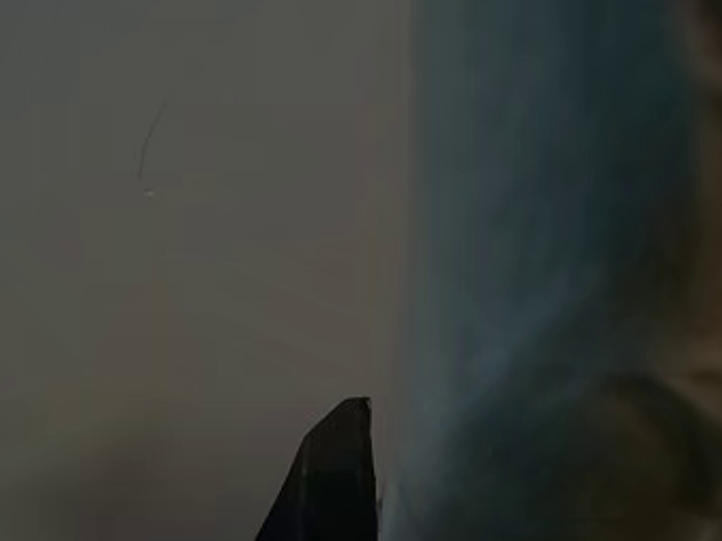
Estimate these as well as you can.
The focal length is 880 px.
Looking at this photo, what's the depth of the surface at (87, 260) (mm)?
Somewhere near 430mm.
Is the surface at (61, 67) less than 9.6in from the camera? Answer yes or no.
No
